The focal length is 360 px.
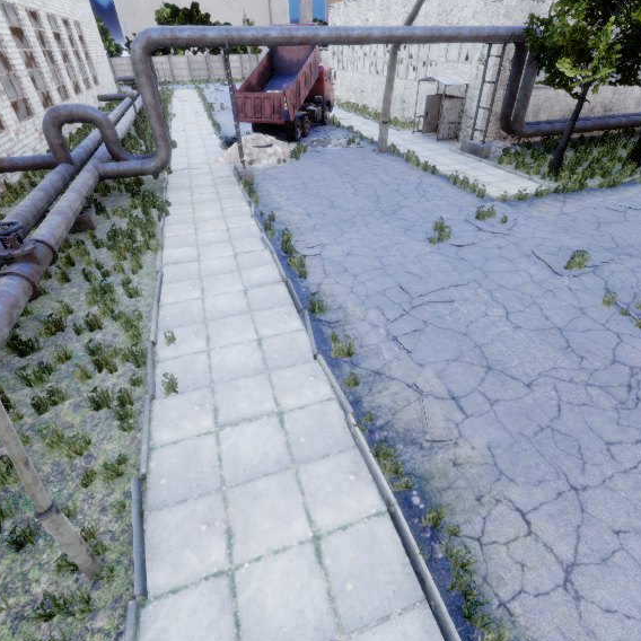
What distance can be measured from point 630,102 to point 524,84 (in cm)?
1076

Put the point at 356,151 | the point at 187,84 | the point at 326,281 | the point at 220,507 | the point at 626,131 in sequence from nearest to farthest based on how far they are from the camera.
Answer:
the point at 220,507 → the point at 326,281 → the point at 356,151 → the point at 626,131 → the point at 187,84

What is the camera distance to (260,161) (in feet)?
60.9

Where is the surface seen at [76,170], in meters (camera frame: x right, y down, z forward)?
(-9.76, -6.00, 14.78)

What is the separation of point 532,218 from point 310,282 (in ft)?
27.6

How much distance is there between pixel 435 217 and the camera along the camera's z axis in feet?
40.7

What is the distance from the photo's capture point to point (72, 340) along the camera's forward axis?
768 cm

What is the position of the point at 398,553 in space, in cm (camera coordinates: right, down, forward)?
(94, 276, 427)

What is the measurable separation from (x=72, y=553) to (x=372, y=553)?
10.7ft

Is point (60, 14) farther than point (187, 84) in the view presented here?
No

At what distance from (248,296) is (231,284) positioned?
2.44ft

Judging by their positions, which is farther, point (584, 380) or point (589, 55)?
point (589, 55)

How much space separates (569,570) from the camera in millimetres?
4044

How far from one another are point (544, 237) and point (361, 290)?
6511 mm

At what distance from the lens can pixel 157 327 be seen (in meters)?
7.90

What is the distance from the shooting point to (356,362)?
6.85 metres

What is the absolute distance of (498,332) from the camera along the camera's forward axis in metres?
7.41

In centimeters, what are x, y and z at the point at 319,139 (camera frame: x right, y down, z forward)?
(0, -1155, 2297)

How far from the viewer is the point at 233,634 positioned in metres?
3.71

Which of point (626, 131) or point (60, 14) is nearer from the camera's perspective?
point (626, 131)

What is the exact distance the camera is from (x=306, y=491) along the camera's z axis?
4916 mm

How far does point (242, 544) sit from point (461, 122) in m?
24.0

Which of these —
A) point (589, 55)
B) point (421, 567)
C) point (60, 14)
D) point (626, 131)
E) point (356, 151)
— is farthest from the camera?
point (60, 14)
